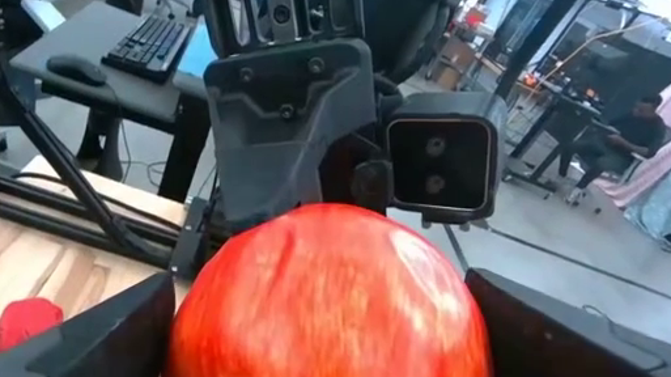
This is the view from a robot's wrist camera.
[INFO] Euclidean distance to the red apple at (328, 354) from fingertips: 3 cm
